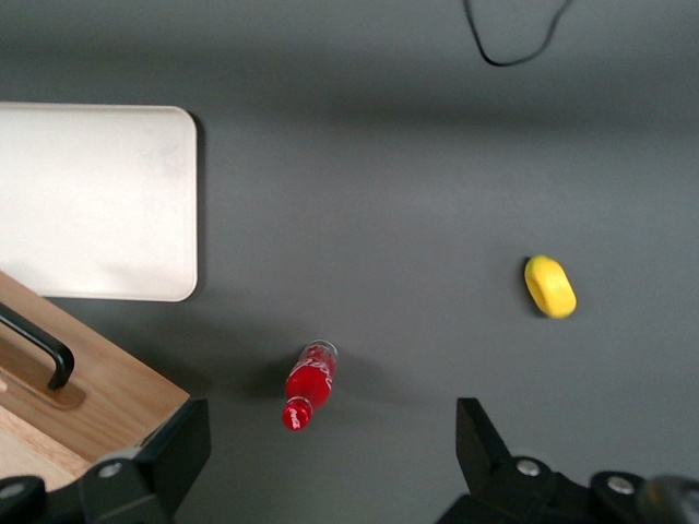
Of the spot at (564, 183) and the red bottle at pixel (309, 384), which lies nearer to the camera?
=> the red bottle at pixel (309, 384)
Depth of the spot at (85, 234) from the viewer in cm?
=> 60.1 centimetres
What's the camera's distance to the white tray at pixel (98, 202) in cm?
=> 59.6 centimetres
